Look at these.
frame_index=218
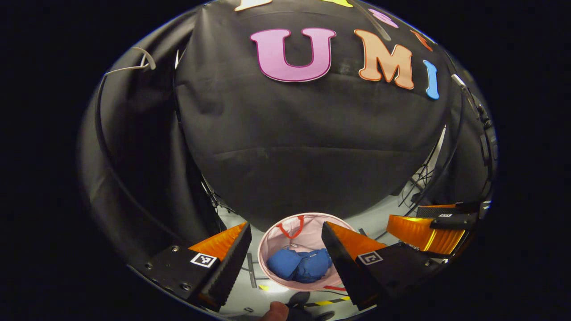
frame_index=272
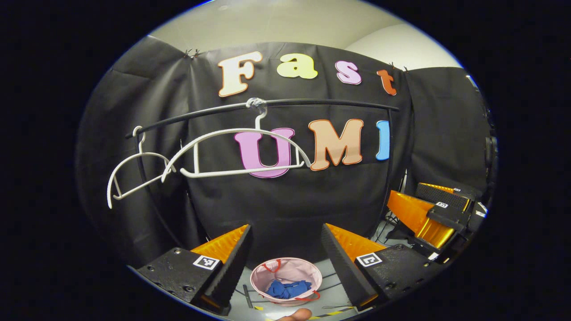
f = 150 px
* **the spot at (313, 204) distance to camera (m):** 0.74
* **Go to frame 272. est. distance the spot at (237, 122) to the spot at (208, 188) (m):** 0.43
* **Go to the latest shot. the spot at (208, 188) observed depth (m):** 0.69
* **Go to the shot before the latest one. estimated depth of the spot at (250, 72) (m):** 0.37
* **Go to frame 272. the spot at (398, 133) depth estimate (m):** 0.65
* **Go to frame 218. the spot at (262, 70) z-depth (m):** 0.36
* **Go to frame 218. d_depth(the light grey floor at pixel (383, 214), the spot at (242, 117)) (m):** 0.29
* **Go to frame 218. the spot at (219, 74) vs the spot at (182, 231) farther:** spot at (182, 231)
